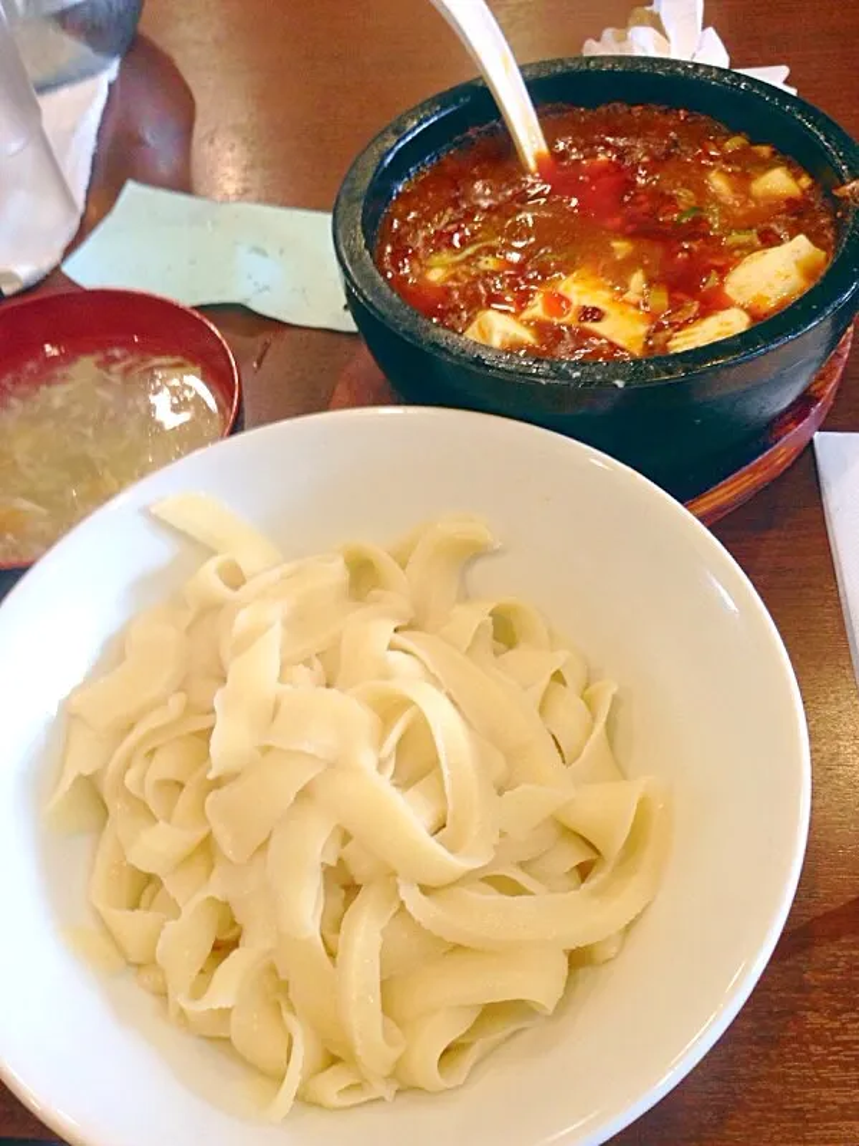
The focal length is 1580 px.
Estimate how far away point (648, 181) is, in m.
0.533
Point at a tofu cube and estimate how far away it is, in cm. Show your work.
Location: (595, 311)
Opposite edges: (538, 294), (647, 332)
Span in the image = sqrt((647 - 538)^2 + (332 - 294)^2) = 115 px
Real span: about 3.6 cm
Depth = focal length * real span / span in the image = 1580 * 3.6 / 115 = 49.5 cm
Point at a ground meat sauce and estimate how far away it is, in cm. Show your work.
Location: (608, 237)
Opposite edges: (376, 254), (832, 224)
Span in the image = sqrt((832 - 376)^2 + (254 - 224)^2) = 457 px
Real span: about 14.9 cm
Depth = focal length * real span / span in the image = 1580 * 14.9 / 457 = 51.5 cm
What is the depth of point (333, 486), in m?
0.471
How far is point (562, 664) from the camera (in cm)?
44.0
